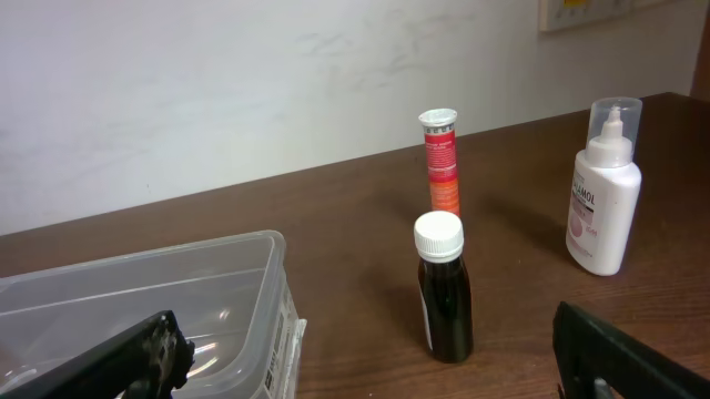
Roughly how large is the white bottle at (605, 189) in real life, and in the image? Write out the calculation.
True span ≈ 14.1 cm
Edge pixels: (595, 273), (617, 98)
Span in the image = sqrt((617 - 595)^2 + (273 - 98)^2) = 176 px
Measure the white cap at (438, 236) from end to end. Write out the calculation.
True span ≈ 3.3 cm
Edge pixels: (438, 211), (438, 262)
Span in the image = 262 - 211 = 51 px
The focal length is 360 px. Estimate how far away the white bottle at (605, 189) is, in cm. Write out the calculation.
Distance from the camera = focal length * true span / span in the image = 360 * 14.1 / 176 = 28.8 cm
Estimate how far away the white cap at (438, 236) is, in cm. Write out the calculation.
Distance from the camera = focal length * true span / span in the image = 360 * 3.3 / 51 = 23.3 cm
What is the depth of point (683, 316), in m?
0.253
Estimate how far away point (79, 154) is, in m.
0.601
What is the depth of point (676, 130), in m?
0.472
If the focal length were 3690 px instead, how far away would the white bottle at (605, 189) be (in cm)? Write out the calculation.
Distance from the camera = focal length * true span / span in the image = 3690 * 14.1 / 176 = 295.6 cm
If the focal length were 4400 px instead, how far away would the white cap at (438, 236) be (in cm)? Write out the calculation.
Distance from the camera = focal length * true span / span in the image = 4400 * 3.3 / 51 = 284.7 cm
